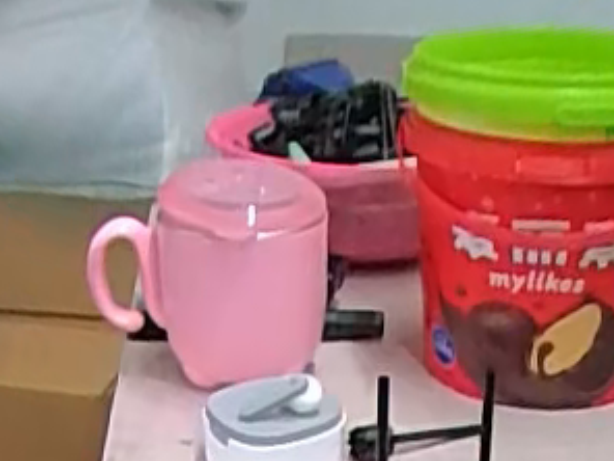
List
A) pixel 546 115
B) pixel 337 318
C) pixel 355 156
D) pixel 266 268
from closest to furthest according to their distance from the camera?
pixel 546 115
pixel 266 268
pixel 337 318
pixel 355 156

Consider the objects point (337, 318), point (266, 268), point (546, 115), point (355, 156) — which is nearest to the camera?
point (546, 115)

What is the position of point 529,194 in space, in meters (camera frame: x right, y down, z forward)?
(0.092, -0.015, 0.493)

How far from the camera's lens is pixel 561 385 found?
534 millimetres

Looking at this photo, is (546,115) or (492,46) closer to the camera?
(546,115)

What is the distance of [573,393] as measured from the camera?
53.9 cm

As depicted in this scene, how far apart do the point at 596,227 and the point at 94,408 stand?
1.047 m

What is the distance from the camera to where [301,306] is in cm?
56.7

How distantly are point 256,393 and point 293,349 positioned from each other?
127mm

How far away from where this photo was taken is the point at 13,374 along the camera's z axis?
1.559 m

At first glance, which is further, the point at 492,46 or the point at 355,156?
the point at 355,156

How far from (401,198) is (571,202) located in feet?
0.592

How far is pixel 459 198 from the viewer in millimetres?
511

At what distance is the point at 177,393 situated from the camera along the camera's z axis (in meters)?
0.550

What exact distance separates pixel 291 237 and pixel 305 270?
2.8cm

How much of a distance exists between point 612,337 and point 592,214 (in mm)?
58

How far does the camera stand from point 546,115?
1.588 ft

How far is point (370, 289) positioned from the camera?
0.699m

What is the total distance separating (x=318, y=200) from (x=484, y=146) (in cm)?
8.7

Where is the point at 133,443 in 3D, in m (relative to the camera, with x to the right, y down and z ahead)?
(-0.076, 0.093, 0.515)

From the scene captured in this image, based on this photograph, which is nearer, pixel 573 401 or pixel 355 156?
pixel 573 401

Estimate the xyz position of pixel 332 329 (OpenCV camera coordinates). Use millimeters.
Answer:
(13, 51, 612)

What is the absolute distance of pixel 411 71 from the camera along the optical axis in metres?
0.508
